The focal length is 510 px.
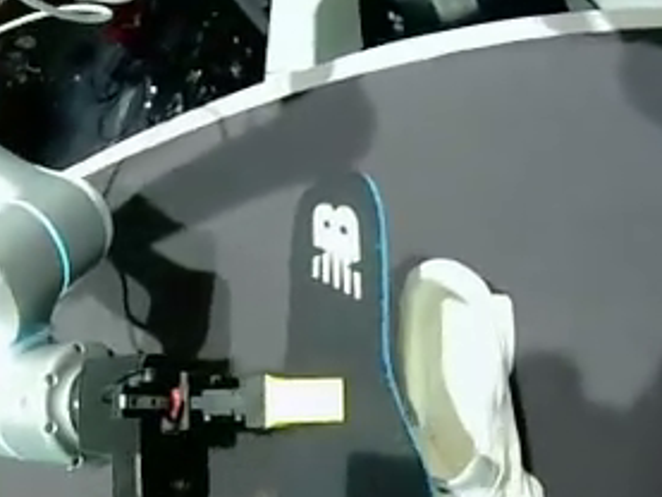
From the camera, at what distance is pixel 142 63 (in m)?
2.158

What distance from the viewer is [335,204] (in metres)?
0.293

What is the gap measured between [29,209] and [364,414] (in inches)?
12.50

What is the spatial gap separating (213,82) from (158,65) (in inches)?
18.71

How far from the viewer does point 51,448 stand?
29.7 cm

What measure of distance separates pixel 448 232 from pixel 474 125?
5.11 inches

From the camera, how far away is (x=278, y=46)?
104.4 centimetres

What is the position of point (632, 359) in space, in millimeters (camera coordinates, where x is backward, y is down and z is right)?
(-377, 85, 263)

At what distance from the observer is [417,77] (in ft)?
1.904

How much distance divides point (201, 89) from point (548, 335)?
1672 millimetres

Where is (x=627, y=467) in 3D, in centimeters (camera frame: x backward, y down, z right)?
(-34.5, 17.2, 25.4)

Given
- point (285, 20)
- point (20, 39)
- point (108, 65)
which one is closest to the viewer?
point (285, 20)

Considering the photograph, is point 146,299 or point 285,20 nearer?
point 146,299

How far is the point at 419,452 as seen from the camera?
22.5 cm

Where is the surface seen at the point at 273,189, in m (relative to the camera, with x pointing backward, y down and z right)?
(-0.606, -0.072, -0.068)

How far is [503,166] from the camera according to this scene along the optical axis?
49.3cm

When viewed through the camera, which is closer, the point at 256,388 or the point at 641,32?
the point at 256,388

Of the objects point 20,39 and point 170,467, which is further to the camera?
point 20,39

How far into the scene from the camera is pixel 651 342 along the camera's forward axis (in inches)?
14.74

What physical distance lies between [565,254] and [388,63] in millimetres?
327

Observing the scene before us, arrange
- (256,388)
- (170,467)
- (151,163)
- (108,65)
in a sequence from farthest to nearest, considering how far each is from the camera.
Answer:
(108,65), (151,163), (170,467), (256,388)

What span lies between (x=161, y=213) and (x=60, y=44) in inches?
114.01

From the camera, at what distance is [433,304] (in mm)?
389
